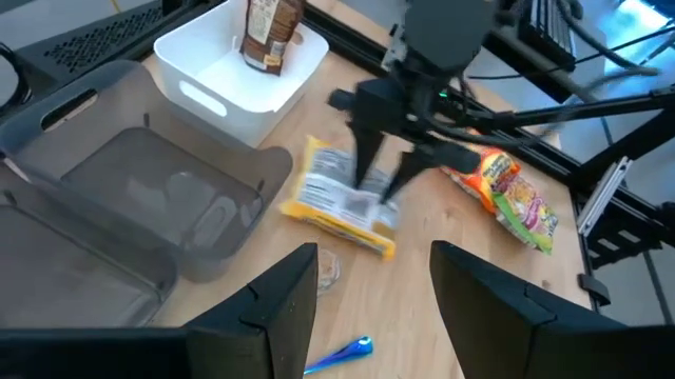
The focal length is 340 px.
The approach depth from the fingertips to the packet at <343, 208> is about 10.4 inches.
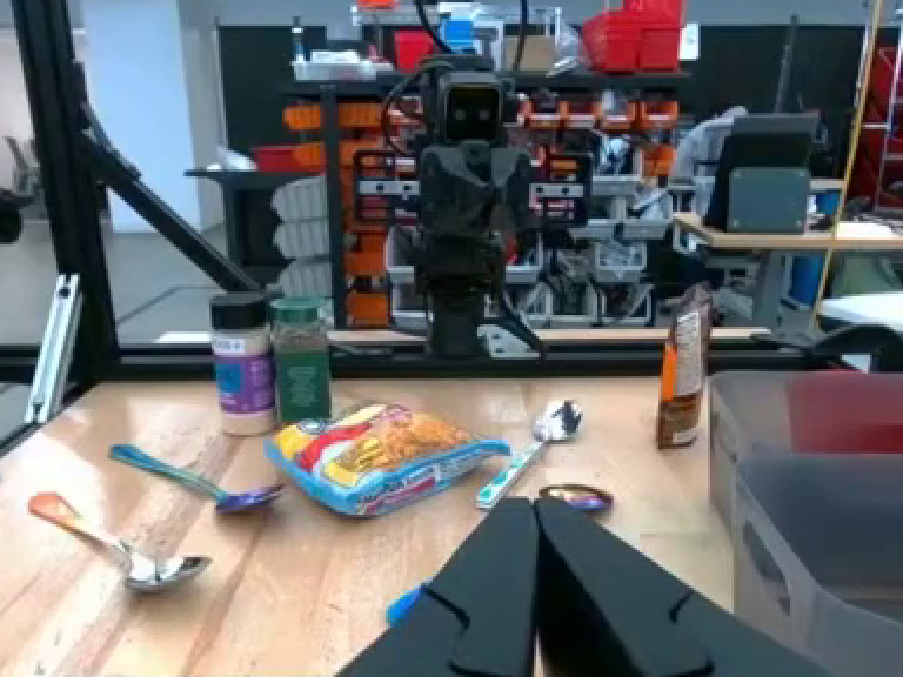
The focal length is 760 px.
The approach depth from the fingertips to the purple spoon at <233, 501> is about 13.4 inches.
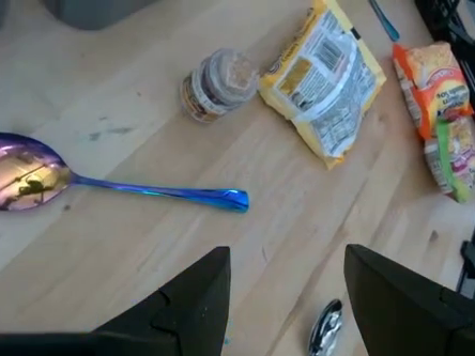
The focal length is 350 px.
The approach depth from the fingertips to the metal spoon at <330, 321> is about 5.9 inches.
